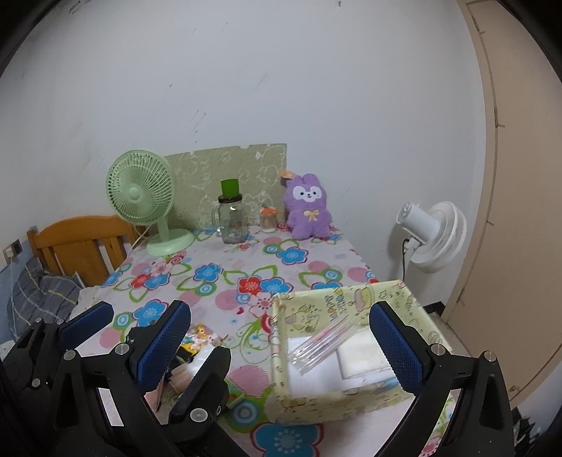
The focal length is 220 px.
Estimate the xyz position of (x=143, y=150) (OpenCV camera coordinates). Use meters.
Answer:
(-0.341, -0.227, 0.430)

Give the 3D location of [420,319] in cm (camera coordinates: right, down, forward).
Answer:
(17.9, 10.0, 22.0)

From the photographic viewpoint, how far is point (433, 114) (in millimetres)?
616

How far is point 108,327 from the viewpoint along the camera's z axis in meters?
0.315

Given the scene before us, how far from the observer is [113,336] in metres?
0.298

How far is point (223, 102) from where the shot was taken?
580 mm

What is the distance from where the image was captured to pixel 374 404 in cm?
16.8

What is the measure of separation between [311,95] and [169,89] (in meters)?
0.482

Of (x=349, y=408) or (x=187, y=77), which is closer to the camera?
(x=349, y=408)

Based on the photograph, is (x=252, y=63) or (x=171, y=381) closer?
(x=171, y=381)

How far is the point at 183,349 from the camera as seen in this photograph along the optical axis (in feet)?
0.896

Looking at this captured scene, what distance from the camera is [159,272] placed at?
1.656 feet

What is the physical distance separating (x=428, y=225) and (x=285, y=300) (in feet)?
2.089

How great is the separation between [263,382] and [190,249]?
0.475 m

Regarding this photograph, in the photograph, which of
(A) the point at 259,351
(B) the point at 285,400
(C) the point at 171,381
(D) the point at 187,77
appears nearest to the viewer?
(B) the point at 285,400

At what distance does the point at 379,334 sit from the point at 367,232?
0.803 m

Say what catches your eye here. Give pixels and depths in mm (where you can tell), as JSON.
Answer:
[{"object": "clear striped packet", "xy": [323, 346]}, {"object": "yellow patterned fabric box", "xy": [351, 394], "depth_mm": 144}]

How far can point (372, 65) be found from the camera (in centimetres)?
53.7
